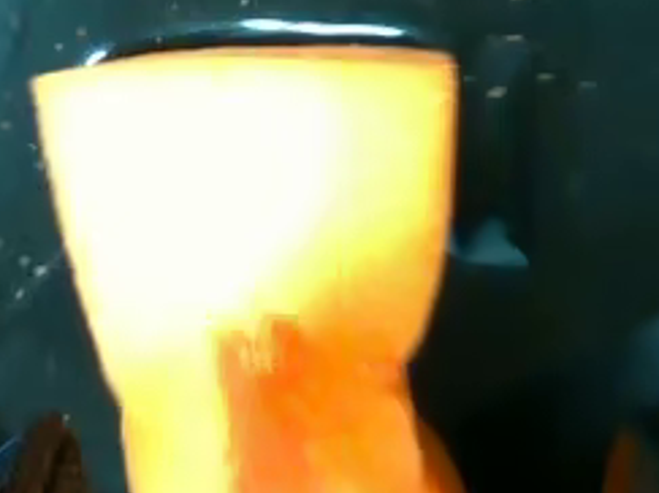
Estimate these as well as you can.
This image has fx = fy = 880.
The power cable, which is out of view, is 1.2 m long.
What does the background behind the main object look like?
It is a dark, nearly black surface with some small light specks.
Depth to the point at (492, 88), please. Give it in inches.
Roughly 5.4 inches.
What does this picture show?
A blurry, overexposed close-up of a yellow-orange object with a wide, flat end and a narrower lower part, against a dark background.
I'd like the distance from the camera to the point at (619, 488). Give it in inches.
Roughly 3.6 inches.
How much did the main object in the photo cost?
Can't tell from the photo.
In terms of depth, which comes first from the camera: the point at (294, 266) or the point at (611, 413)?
The point at (294, 266).
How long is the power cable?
1.2 m
